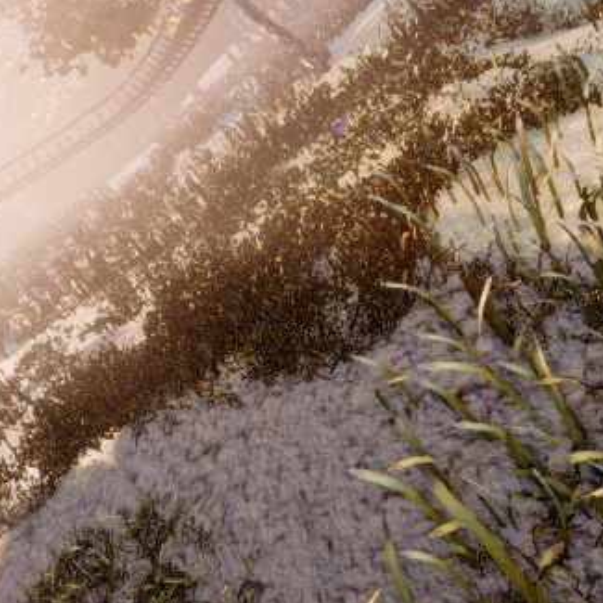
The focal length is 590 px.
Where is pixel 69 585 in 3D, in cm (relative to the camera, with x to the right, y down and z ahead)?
(-246, 290, 651)

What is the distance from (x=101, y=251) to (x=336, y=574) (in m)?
20.4

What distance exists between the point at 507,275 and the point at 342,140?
34.8 ft

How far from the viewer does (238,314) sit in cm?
956

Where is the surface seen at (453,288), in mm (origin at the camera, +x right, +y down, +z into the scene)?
(1631, -205, 6884)

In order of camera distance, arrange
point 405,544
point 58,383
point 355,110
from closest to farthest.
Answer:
point 405,544, point 58,383, point 355,110

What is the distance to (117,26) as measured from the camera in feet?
76.0

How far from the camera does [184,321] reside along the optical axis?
423 inches

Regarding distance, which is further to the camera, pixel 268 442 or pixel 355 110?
pixel 355 110

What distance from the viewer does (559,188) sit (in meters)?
8.02

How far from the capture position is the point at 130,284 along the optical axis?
16.4 m

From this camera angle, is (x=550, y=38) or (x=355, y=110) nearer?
(x=550, y=38)

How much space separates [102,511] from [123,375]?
3348 mm

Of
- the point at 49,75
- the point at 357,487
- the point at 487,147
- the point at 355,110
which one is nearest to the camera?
the point at 357,487

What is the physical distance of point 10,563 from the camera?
8357 millimetres

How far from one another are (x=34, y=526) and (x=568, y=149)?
9559mm

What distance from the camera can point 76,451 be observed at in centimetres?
946

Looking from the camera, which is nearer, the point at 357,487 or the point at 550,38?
the point at 357,487

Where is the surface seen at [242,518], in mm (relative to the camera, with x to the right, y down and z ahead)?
(-620, 2030, 6134)

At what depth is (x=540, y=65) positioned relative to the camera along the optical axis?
12108mm

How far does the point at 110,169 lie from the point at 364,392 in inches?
2103

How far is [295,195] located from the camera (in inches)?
602

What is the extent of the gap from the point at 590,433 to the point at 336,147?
13018 mm
